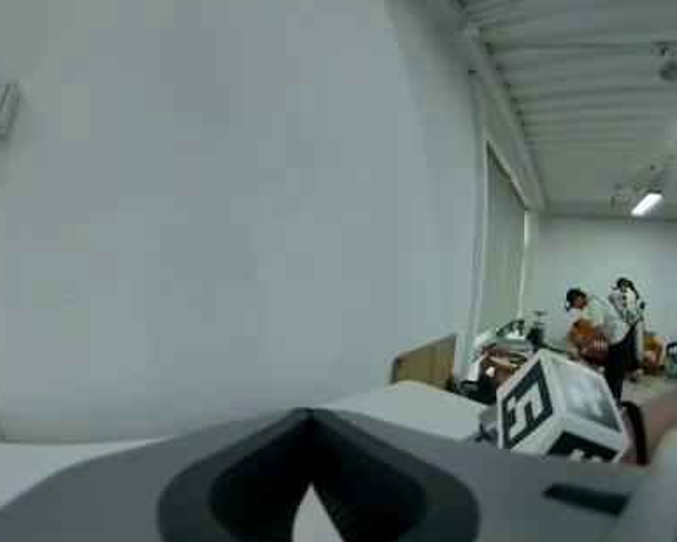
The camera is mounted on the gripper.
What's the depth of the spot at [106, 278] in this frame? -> 328 millimeters.
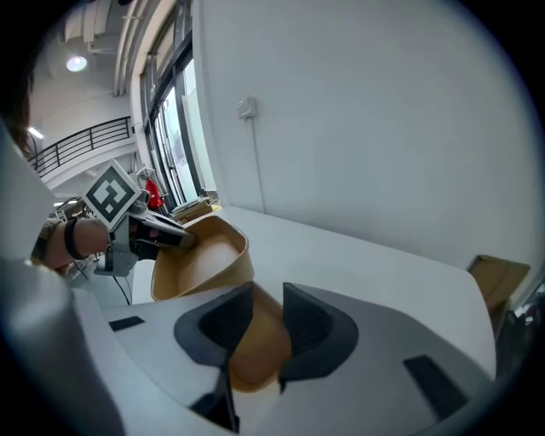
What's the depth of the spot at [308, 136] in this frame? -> 415 millimeters.
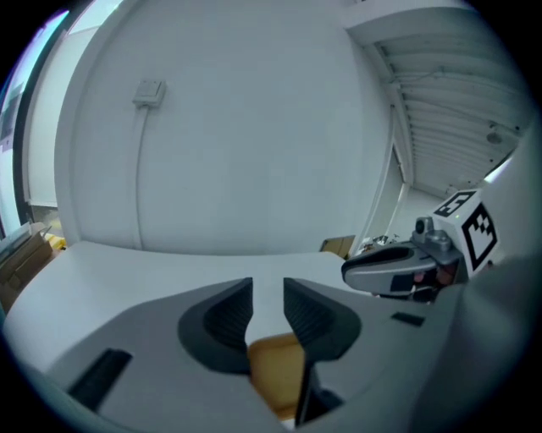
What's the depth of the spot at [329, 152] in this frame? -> 647 millimeters.
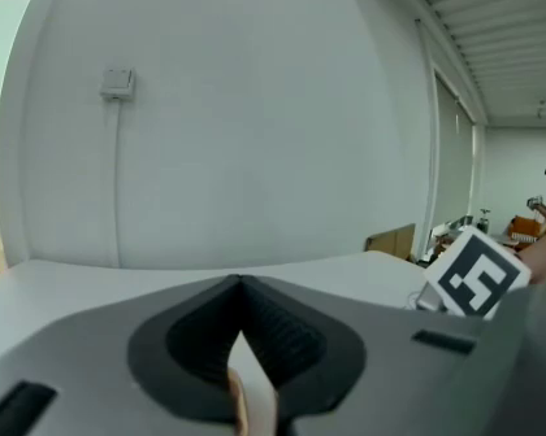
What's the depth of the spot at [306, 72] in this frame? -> 614 millimeters.
